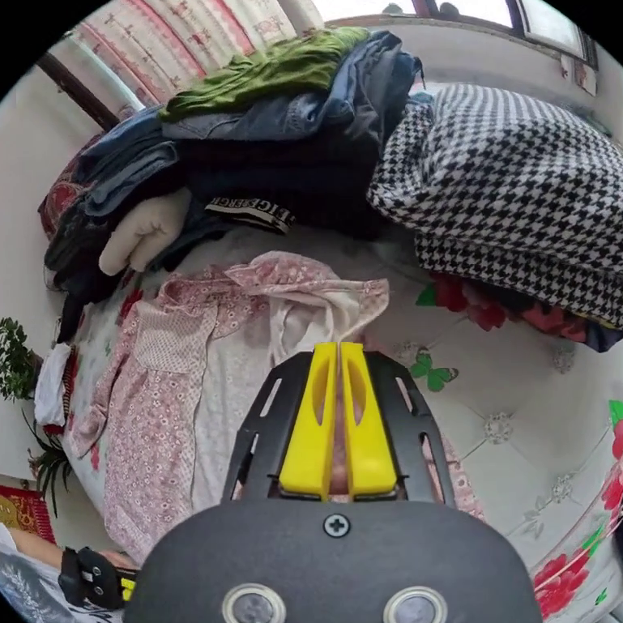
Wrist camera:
Is the point at <517, 399> nearer to the point the photo was taken from than the point at <177, 488>? Return a boolean.
Answer:
True
For this image, is the camera closer to the point at <498, 462> or not, when compared with the point at <148, 421>? Return a boolean.
Answer:
True
depth from camera for the point at <160, 192>
Answer:
14.0 in.
What distance separates the point at <493, 272> from the camera?
Answer:
6.8 in.
How far does the camera sit from the point at <433, 365>?
Answer:
8.0 in.
The point at <433, 365> is how far from the point at <148, 421>?
Answer:
17.0 in.
